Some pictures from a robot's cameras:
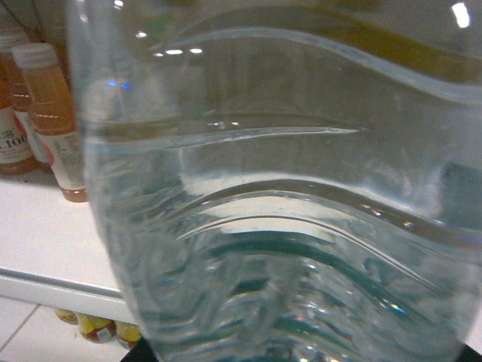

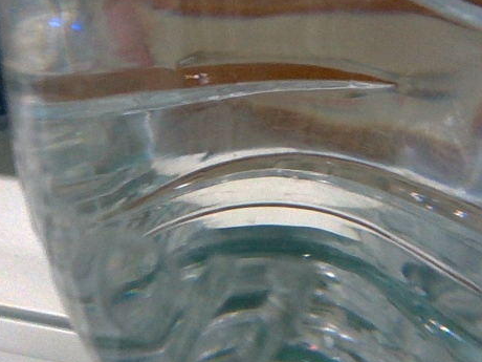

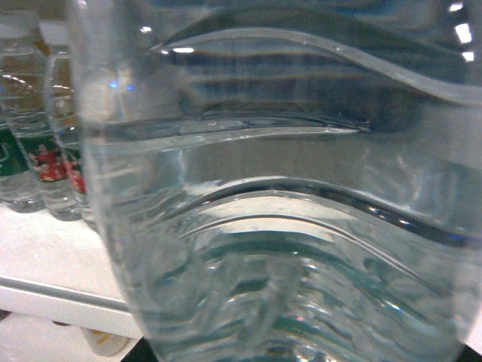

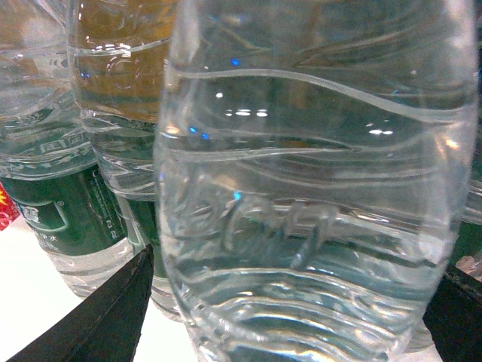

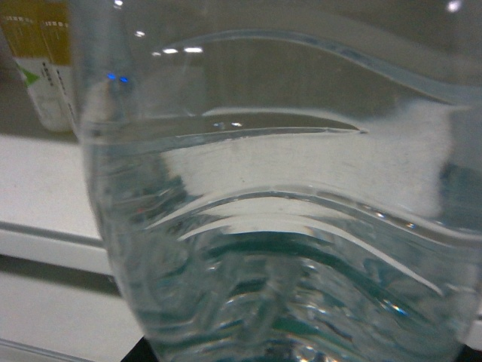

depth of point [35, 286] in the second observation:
30.3 centimeters
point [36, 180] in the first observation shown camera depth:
47.1 centimeters
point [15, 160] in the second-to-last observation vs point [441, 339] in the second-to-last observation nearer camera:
Point [441, 339] in the second-to-last observation
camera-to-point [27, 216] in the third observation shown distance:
39.5 centimeters
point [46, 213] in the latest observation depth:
28.1 centimeters
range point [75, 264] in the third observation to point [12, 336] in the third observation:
39.0 centimeters
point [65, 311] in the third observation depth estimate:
30.0 centimeters
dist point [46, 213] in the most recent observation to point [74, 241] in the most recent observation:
4.9 centimeters
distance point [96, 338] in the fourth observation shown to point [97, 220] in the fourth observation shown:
10.7 centimeters
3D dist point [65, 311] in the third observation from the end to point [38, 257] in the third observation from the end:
7.9 centimeters
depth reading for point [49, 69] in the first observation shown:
33.2 centimeters
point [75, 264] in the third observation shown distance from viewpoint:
32.9 centimeters
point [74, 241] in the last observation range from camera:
26.1 centimeters
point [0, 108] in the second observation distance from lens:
46.9 centimeters
